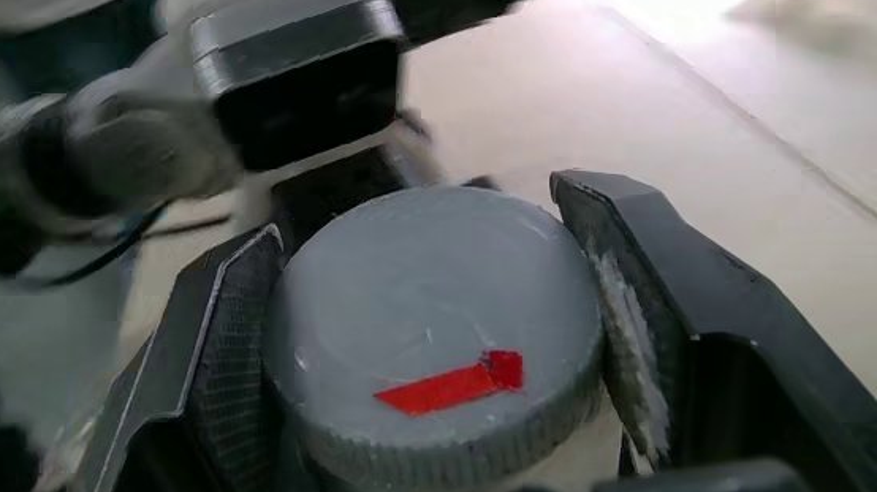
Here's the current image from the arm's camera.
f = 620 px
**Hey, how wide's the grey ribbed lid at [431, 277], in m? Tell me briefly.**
For the grey ribbed lid at [431, 277], the width is 0.043 metres.

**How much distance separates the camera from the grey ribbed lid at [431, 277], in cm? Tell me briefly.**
The grey ribbed lid at [431, 277] appears at a camera distance of 9.0 centimetres.

